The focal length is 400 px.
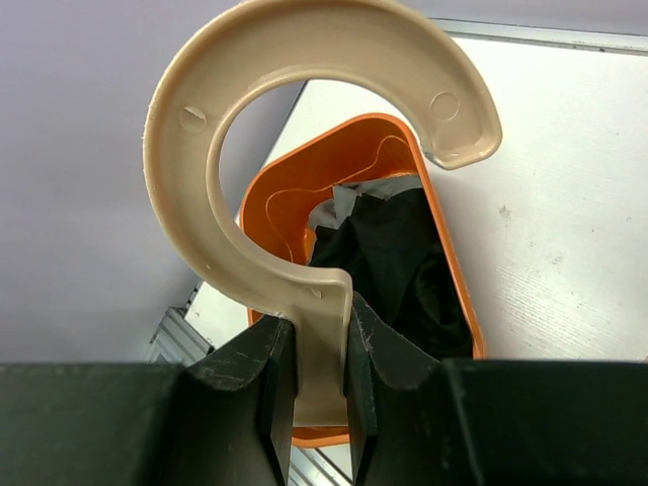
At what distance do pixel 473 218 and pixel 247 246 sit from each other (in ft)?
1.756

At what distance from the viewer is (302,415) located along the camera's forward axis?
0.122 metres

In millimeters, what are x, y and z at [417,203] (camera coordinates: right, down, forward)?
(107, -43, 446)

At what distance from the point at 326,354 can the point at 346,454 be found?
0.545 metres

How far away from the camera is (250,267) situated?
3.96 inches

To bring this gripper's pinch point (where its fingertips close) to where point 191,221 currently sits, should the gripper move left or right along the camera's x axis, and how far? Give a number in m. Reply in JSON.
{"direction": "left", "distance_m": 0.027}

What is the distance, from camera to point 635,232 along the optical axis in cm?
46.9

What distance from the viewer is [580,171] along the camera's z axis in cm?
51.7

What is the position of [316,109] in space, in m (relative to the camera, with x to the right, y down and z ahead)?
(-0.011, -0.268, 0.809)

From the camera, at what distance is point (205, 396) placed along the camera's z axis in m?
0.044

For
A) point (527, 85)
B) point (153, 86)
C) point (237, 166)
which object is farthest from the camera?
point (237, 166)

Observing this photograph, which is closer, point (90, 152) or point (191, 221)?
point (191, 221)

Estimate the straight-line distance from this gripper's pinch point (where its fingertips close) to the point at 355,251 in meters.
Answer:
0.322

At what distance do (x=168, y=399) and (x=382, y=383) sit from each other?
0.124 feet

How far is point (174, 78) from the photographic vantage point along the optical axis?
0.079 metres

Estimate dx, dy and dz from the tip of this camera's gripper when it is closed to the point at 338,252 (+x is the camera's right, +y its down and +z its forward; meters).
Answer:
(0.023, -0.006, 0.326)

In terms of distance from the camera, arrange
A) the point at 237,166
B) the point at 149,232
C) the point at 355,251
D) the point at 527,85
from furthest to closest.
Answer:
the point at 237,166 → the point at 149,232 → the point at 527,85 → the point at 355,251

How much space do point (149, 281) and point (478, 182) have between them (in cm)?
64.1

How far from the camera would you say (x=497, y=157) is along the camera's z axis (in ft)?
1.907

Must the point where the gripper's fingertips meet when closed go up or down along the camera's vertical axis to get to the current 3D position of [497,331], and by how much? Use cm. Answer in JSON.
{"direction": "down", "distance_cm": 9.9}

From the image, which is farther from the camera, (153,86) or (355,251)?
(153,86)

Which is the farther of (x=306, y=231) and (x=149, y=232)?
(x=149, y=232)

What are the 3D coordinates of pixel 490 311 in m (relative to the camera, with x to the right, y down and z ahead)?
(0.225, 0.093, 0.531)

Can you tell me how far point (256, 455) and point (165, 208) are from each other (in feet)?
0.179

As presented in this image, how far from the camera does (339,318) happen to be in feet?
0.363

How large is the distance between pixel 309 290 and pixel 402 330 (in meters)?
0.295

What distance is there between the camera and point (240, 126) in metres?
0.819
